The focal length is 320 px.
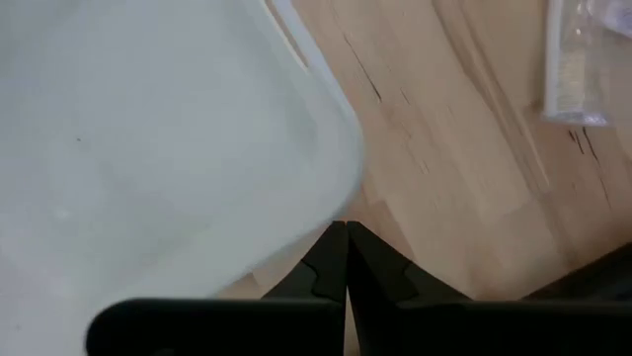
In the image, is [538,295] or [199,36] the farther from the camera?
[538,295]

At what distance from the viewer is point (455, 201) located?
18.0cm

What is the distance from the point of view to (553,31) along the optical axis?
163 millimetres

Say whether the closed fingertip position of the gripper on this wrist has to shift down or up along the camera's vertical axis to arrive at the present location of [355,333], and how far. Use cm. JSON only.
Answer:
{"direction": "down", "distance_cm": 7.5}

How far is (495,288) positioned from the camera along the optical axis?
7.57 inches

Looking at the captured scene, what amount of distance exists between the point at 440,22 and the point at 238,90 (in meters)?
0.11

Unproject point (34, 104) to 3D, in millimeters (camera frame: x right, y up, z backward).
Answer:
(-141, 38, -159)

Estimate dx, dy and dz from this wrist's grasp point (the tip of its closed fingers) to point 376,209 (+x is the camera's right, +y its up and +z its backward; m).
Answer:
(0.024, 0.002, -0.069)

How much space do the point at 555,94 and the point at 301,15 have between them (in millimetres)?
139

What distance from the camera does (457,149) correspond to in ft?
0.57

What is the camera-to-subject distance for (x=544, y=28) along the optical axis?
0.16 m

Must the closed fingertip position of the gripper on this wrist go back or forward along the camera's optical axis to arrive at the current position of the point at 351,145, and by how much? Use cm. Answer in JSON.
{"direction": "forward", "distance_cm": 6.2}

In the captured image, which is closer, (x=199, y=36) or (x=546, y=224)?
(x=199, y=36)

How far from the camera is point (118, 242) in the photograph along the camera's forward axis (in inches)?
6.89

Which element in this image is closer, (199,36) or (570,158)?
(199,36)

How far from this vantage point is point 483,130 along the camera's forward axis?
0.567ft

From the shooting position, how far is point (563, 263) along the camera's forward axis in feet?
0.63

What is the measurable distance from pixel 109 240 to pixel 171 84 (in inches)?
3.62

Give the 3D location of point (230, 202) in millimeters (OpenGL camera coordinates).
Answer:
(-46, -12, -174)

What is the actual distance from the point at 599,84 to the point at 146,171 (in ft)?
0.80

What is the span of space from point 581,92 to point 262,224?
0.604 ft

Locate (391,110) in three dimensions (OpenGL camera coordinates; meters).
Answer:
(0.040, 0.036, -0.169)

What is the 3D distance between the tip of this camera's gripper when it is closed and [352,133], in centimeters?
7.5

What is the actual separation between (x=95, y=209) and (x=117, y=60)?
78 mm

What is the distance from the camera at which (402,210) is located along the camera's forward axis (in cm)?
18.0
